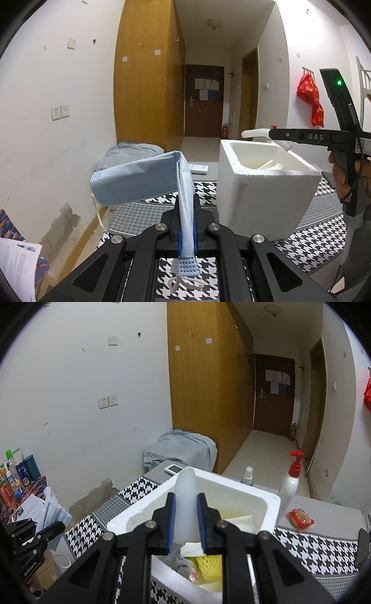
Question: Any idea how far the white foam stick located at column 185, row 506 is from the spot at column 79, row 446 (cm)?
Answer: 105.7 centimeters

Question: Depth ordering question: the white foam stick located at column 185, row 506 in front of the spot at column 79, row 446 relative to the camera? Write 1 for yes and 0 for no.
Answer: 1

Question: How far is the spot at column 110, row 449 from where the picture was taken (cm)?
Answer: 106.2 centimeters

Question: Camera-to-spot at column 109, row 467 range (cm)?
Answer: 109.0 centimeters

Question: farther from camera: the spot at column 121, row 556 or the spot at column 137, row 472?
Answer: The spot at column 137, row 472

Question: How far apart are the spot at column 121, row 556 and the spot at column 109, row 467 in real space, point to point (cm)?
Answer: 119.5 centimeters

Question: Please tell me the depth of the spot at column 286, row 517 as seen from the camera. (in cm)
Answer: 30.2 centimeters

Question: What depth would a depth sensor at the camera report for the spot at column 223, row 470 (cm)?
Answer: 183.7 centimeters

